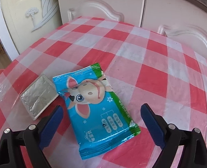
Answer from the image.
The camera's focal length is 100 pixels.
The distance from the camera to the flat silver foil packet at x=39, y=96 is 13.2 centimetres.
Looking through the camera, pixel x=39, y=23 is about 38.5 centimetres away.
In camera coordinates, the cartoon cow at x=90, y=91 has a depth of 12.4 centimetres.
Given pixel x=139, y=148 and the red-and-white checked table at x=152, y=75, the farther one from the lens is the red-and-white checked table at x=152, y=75.
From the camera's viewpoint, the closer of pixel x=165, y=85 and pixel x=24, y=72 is pixel x=165, y=85.
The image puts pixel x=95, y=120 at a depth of 10.7 centimetres.
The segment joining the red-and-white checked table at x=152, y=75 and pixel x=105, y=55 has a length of 9.7 centimetres.
